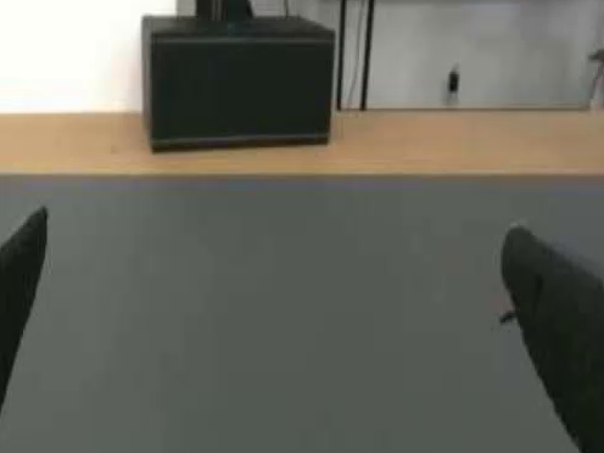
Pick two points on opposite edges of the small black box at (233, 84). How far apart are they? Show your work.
True size ≈ 19.7 cm
Opposite edges: (144, 84), (330, 84)
Size in the image = 330 - 144 = 186 px
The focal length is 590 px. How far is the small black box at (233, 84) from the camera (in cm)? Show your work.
Depth = focal length · true size / size in the image = 590 · 19.7 / 186 = 62.5 cm
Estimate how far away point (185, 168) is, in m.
0.577
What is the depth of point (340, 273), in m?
0.413
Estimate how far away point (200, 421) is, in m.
0.291
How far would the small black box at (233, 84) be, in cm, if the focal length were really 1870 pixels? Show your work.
Depth = focal length · true size / size in the image = 1870 · 19.7 / 186 = 198.1 cm
